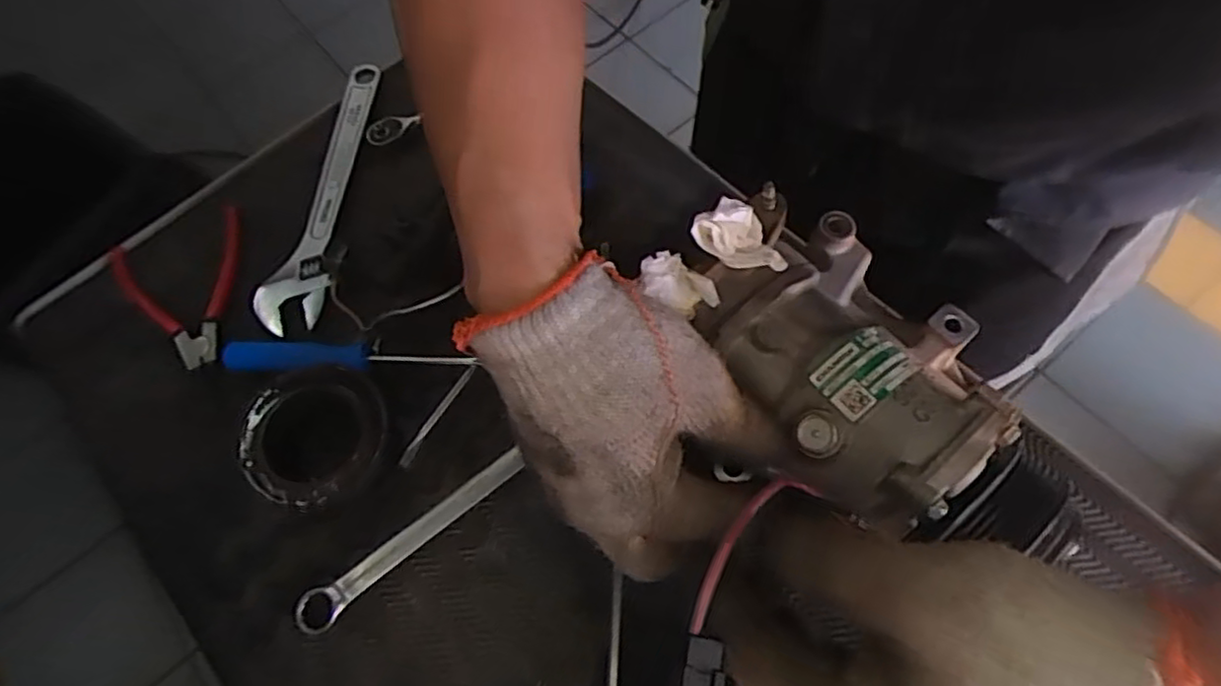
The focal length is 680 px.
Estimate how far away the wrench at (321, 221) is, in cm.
52.1
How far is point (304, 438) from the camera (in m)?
0.403
